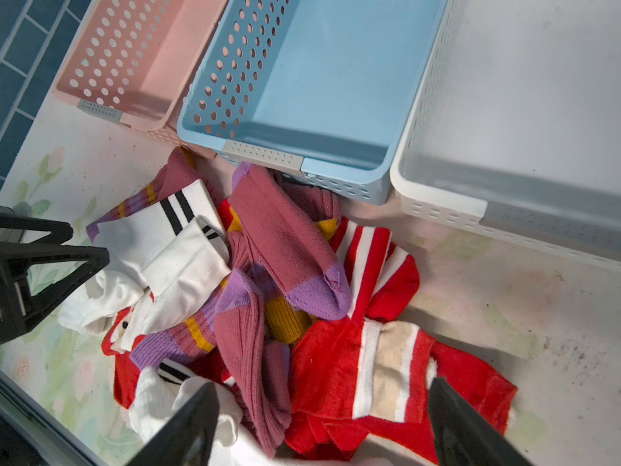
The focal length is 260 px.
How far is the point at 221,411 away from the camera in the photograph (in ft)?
0.700

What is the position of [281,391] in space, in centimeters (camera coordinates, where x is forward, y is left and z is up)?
(20.4, 2.3, -11.7)

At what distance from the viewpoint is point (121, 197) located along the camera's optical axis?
38.6 cm

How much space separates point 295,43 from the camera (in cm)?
34.8

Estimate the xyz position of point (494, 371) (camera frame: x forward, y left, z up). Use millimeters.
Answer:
(193, -140, -98)

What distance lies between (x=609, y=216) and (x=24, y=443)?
68.2 centimetres

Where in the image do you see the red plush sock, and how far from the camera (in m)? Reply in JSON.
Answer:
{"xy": [327, 364], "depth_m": 0.224}

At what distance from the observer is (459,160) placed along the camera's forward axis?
0.254 m

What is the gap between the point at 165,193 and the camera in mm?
325

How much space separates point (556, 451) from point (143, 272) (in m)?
0.400

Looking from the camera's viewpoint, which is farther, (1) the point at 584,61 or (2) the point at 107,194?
(2) the point at 107,194

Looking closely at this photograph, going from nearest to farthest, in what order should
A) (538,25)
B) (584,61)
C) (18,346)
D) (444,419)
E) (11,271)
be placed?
(444,419), (11,271), (584,61), (538,25), (18,346)

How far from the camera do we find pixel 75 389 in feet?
1.098

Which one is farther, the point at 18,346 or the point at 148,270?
the point at 18,346

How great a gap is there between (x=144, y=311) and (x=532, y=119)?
1.433 ft

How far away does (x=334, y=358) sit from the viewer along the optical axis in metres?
0.224

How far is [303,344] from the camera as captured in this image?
226 millimetres

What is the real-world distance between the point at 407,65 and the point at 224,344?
0.330 meters
